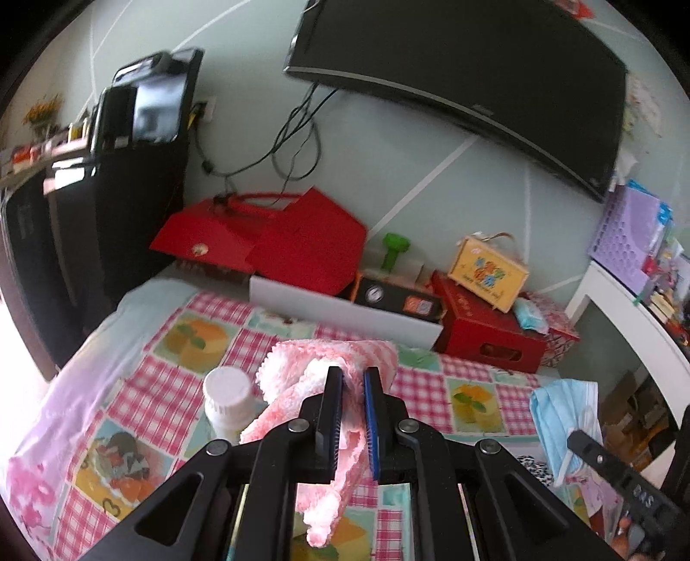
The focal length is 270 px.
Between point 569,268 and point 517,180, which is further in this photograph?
point 569,268

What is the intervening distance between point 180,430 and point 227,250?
1.288ft

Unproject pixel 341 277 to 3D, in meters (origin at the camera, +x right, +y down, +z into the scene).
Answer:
(-0.015, -0.049, 0.499)

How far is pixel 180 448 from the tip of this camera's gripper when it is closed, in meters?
0.27

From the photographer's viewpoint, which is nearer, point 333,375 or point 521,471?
point 521,471

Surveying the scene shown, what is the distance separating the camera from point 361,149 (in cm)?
62.5

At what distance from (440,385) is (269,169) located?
689 millimetres

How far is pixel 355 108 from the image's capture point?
0.56 meters

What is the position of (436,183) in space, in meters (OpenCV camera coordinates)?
(0.239, -0.332, 0.649)

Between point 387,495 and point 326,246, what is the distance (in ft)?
1.50

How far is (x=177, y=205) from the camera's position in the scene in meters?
0.60

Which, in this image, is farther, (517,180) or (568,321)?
(568,321)

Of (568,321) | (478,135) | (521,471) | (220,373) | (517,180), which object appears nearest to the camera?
(521,471)

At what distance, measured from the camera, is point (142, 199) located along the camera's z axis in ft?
1.51

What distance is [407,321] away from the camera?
0.52 metres

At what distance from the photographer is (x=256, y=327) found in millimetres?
436

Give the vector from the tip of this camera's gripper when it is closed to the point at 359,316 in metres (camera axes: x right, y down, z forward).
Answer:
(0.021, -0.009, 0.388)

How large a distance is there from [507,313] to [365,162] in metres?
0.57

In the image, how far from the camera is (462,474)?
64mm

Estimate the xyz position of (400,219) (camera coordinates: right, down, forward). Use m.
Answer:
(0.145, -0.241, 0.718)

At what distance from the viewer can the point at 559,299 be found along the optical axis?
77.2cm

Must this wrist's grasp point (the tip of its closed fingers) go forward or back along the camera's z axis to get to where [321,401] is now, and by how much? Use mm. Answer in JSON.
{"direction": "back", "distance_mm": 32}

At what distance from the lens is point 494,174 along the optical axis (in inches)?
23.82

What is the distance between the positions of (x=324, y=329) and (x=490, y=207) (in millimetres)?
590

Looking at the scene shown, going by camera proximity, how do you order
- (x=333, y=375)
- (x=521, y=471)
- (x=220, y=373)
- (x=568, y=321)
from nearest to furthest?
(x=521, y=471), (x=333, y=375), (x=220, y=373), (x=568, y=321)

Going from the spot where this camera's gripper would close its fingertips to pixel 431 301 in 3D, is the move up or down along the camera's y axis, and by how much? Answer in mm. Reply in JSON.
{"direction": "up", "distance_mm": 40}

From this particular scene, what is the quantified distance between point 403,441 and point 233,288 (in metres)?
0.65
